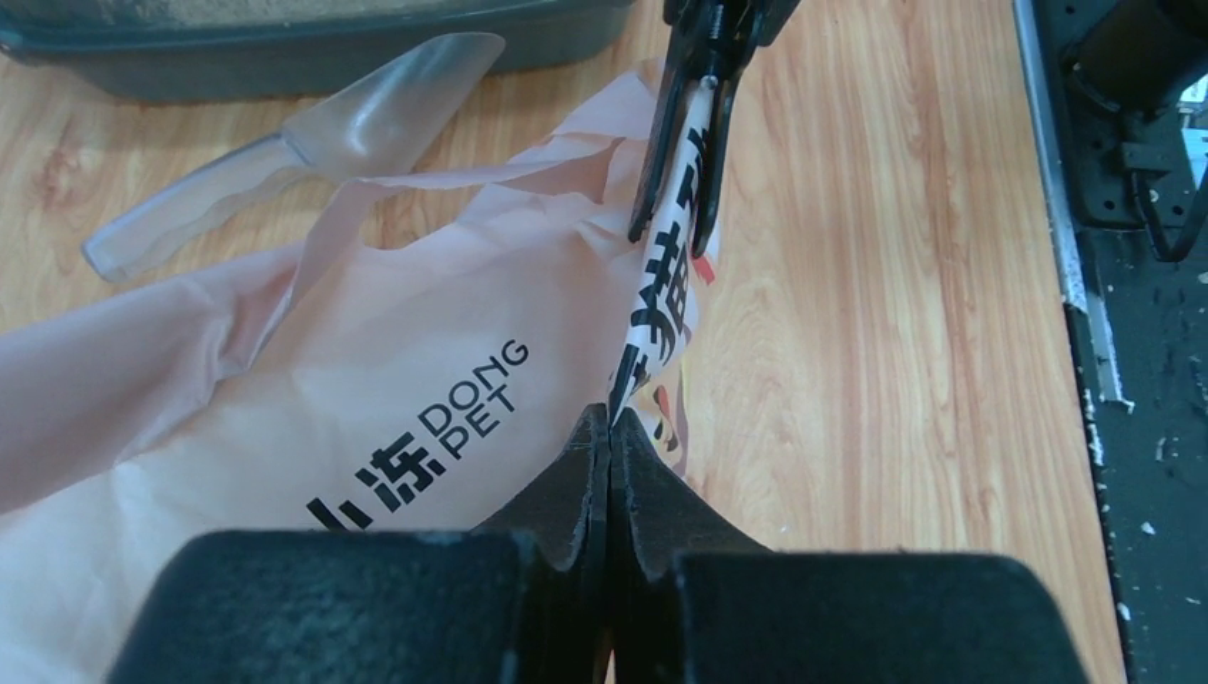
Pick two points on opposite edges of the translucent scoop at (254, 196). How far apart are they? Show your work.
Real size ≈ 21.9 cm
Edge pixels: (105, 279), (492, 65)
Size in pixels = √((492 − 105)² + (279 − 65)²) = 442 px
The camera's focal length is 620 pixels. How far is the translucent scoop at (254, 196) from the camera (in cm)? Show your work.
Depth = focal length × real size / size in pixels = 620 × 21.9 / 442 = 30.7 cm
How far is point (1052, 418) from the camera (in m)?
0.320
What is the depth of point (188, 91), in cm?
32.9
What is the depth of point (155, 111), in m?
0.345
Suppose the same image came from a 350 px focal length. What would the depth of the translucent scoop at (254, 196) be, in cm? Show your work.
Depth = focal length × real size / size in pixels = 350 × 21.9 / 442 = 17.3 cm
